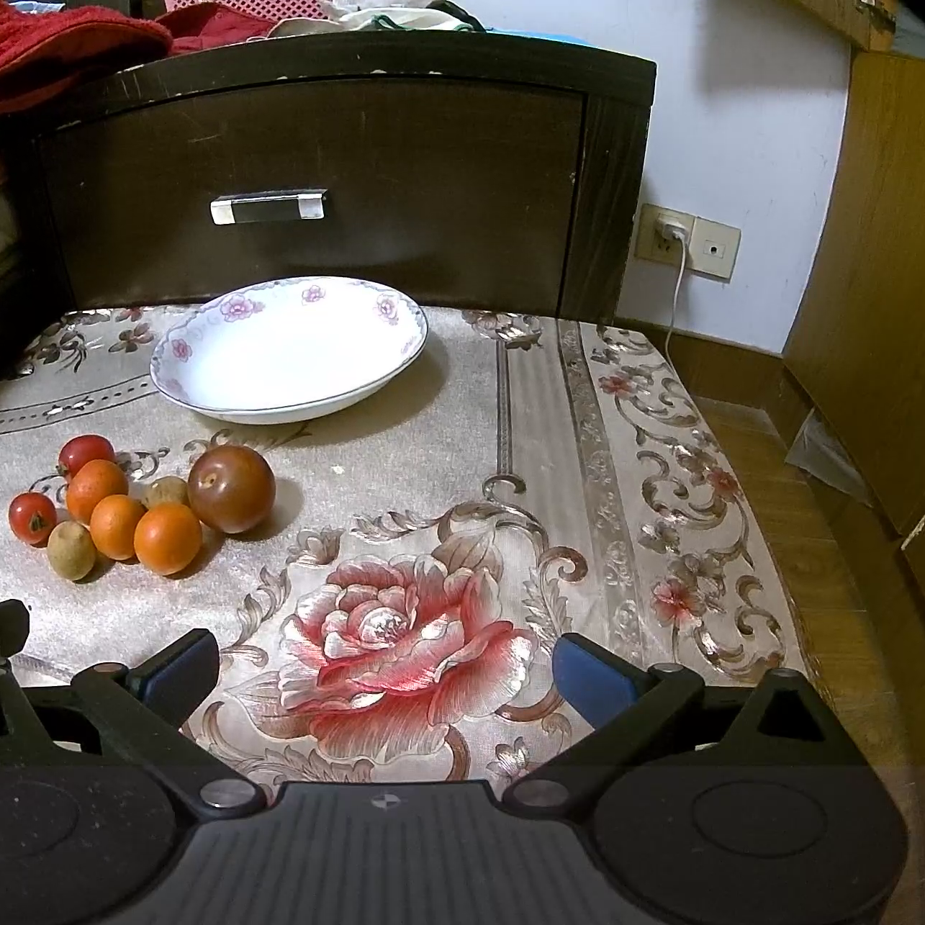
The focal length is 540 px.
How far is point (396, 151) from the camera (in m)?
0.316
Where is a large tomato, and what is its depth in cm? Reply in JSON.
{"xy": [231, 488], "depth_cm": 23.0}
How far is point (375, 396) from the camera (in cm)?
32.7
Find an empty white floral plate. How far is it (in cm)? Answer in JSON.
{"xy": [287, 350], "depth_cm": 36.1}
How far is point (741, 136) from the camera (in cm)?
50.0
